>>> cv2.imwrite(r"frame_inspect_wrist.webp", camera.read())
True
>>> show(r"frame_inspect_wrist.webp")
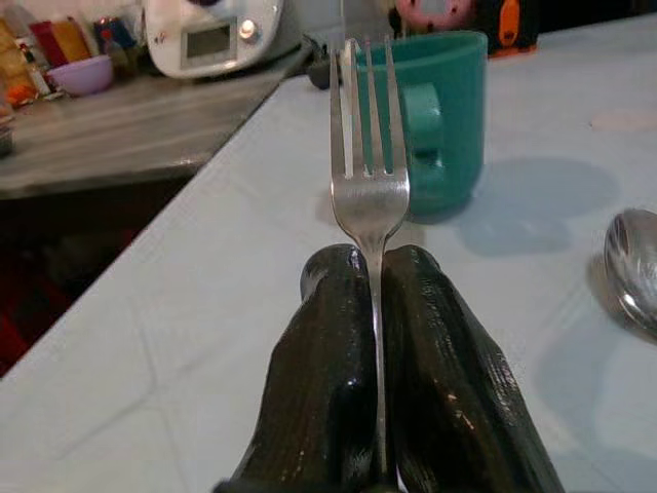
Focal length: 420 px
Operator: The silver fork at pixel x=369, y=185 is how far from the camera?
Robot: It's about 12.0 centimetres away.
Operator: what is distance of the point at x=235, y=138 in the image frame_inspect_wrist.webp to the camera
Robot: I'd say 48.0 centimetres.
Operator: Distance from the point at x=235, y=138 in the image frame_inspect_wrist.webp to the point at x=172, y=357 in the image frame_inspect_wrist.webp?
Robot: They're about 33.5 centimetres apart.
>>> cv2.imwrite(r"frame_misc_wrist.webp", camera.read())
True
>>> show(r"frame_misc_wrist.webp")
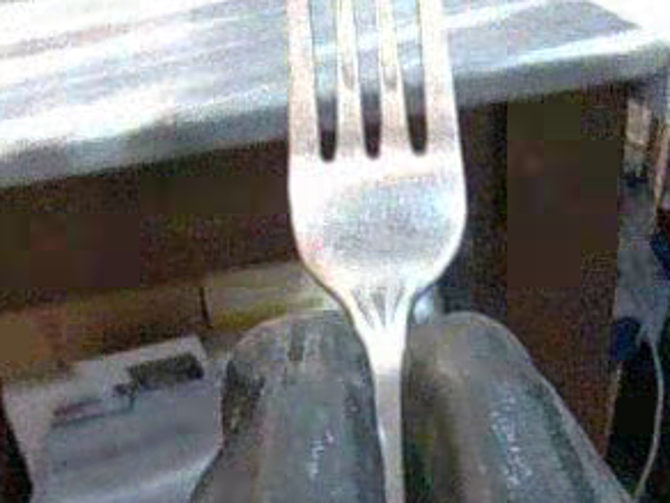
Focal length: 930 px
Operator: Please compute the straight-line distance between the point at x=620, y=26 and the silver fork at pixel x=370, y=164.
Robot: My estimate is 36.0 centimetres.
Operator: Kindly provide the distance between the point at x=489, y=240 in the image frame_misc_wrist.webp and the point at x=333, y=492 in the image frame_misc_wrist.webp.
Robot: Somewhere around 44.1 centimetres.
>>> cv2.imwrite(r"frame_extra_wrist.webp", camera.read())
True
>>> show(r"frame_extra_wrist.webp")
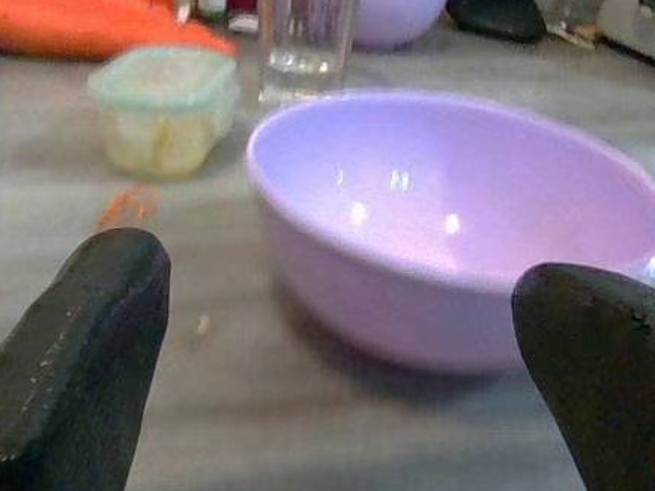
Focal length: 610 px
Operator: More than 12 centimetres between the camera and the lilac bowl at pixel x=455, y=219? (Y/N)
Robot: Y
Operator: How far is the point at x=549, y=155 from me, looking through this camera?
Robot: About 24.6 centimetres.
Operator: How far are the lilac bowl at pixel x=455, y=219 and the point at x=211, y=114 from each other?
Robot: Somewhere around 13.2 centimetres.
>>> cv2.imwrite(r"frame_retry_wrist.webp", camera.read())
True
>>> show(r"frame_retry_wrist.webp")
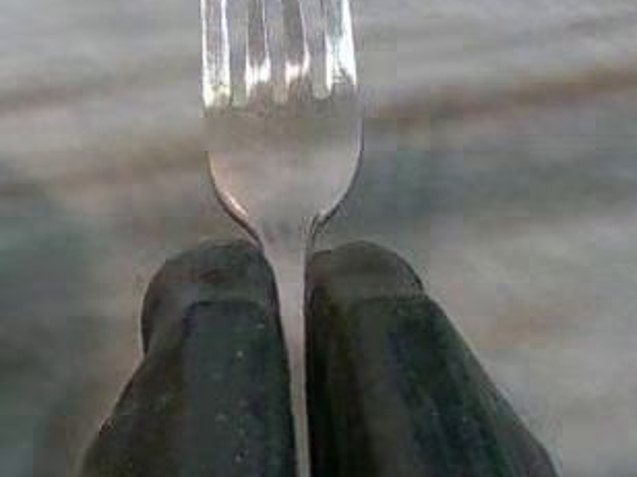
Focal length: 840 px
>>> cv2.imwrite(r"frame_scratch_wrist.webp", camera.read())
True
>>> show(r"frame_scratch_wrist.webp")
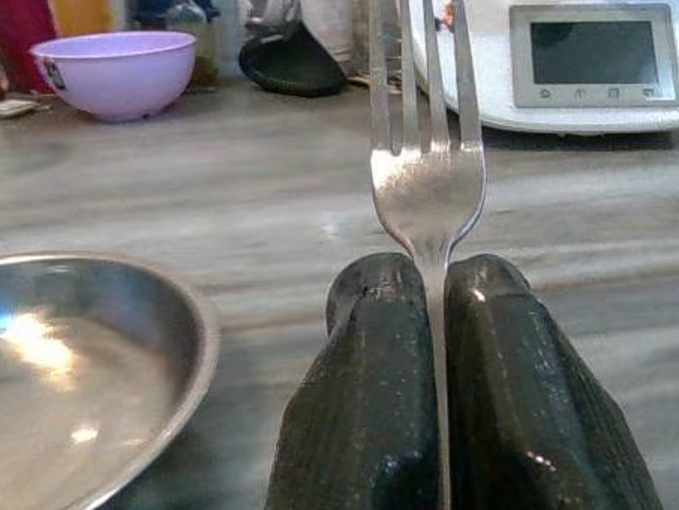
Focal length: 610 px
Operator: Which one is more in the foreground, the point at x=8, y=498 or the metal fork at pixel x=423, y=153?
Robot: It's the metal fork at pixel x=423, y=153.
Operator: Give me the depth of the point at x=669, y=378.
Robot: About 21.6 centimetres from the camera.
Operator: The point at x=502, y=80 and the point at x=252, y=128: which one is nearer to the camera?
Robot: That would be the point at x=502, y=80.
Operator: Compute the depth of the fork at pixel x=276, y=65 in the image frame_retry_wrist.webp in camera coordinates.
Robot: Depth: 13.6 centimetres.
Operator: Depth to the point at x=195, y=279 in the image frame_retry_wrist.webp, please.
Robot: It's about 9.0 centimetres away.
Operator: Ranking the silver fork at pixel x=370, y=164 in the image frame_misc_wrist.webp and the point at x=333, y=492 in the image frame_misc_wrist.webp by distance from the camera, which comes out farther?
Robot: The more distant is the silver fork at pixel x=370, y=164 in the image frame_misc_wrist.webp.
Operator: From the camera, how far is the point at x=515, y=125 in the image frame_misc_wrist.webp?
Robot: About 44.3 centimetres.
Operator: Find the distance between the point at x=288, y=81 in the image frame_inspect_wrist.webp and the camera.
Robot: It's about 68.9 centimetres away.
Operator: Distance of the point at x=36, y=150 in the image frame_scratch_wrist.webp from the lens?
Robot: Approximately 48.7 centimetres.
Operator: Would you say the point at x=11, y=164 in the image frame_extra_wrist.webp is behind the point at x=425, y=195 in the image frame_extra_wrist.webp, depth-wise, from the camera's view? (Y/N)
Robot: Y
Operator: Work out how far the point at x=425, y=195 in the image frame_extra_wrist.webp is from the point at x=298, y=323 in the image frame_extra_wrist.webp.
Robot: Around 8.2 centimetres.
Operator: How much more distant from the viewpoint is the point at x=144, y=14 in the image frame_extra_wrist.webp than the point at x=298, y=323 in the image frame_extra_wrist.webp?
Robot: It's 25.0 centimetres deeper.
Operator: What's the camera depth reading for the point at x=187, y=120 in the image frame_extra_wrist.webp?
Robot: 29.2 centimetres or so.
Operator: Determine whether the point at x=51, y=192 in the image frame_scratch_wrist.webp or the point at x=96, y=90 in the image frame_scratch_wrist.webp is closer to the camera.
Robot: The point at x=51, y=192 in the image frame_scratch_wrist.webp is closer to the camera.
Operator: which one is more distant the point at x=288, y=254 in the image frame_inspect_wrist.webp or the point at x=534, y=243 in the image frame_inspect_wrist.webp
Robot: The point at x=288, y=254 in the image frame_inspect_wrist.webp.
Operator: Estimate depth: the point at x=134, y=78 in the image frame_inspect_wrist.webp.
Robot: Its depth is about 102.7 centimetres.
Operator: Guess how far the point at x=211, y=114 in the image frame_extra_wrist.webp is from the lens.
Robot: 30.3 centimetres or so.
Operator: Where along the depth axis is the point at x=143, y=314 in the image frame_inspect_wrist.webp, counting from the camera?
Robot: Approximately 22.8 centimetres.
